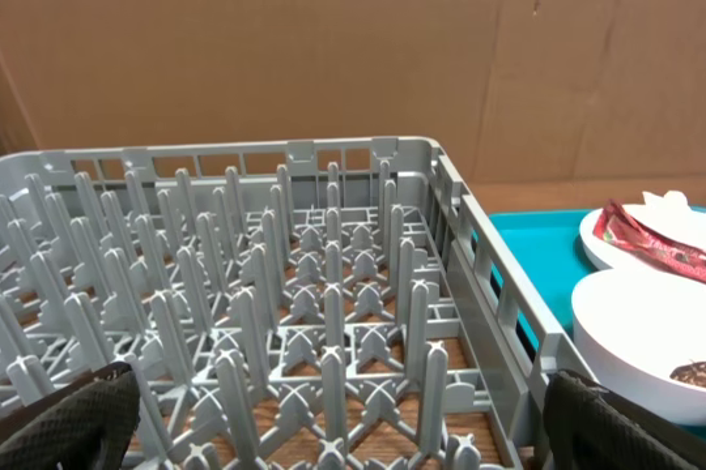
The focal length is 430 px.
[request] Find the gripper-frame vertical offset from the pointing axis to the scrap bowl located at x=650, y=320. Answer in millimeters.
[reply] 125 millimeters down
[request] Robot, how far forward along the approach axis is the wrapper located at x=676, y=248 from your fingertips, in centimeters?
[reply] roughly 28.7 centimeters
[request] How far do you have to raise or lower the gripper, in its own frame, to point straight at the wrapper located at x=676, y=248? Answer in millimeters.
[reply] 117 millimeters down
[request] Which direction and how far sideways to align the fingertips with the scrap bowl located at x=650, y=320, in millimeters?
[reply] 232 millimeters right
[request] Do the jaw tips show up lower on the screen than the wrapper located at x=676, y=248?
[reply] yes
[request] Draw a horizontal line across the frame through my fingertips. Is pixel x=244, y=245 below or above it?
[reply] above
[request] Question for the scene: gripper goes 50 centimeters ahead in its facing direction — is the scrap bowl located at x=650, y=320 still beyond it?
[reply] no
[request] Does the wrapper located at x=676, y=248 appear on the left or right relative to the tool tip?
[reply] right
